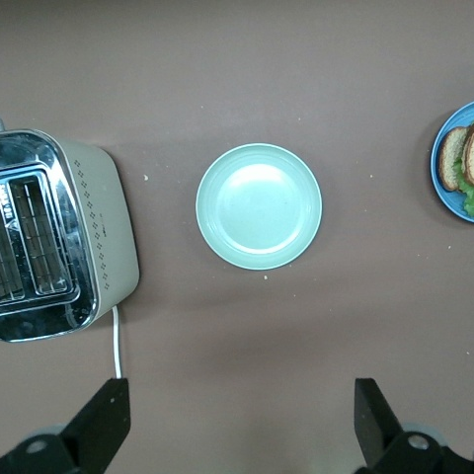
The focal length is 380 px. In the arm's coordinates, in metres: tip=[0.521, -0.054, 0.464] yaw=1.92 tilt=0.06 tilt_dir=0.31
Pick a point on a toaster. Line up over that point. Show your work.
Toaster: at (39, 222)
Where the gripper would land: (262, 236)
Gap right in the picture ≈ -0.263 m
Gap up in the picture ≈ 0.045 m
Picture right, in the arm's axes = (cos(yaw), sin(yaw)) = (cos(1.92), sin(1.92)) = (-0.342, 0.940)
Picture up, in the arm's axes = (-sin(yaw), cos(yaw)) = (-0.940, -0.342)
Move = gap right · picture right + gap up · picture up = -0.263 · (-0.342, 0.940) + 0.045 · (-0.940, -0.342) = (0.048, -0.263) m
Goal = tip + move = (0.521, -0.054) + (0.048, -0.263) = (0.569, -0.317) m
Distance to move = √(0.048² + (-0.263)²) = 0.267 m
Lined up already (within 0.02 m)? 0.267 ≥ 0.02, so no
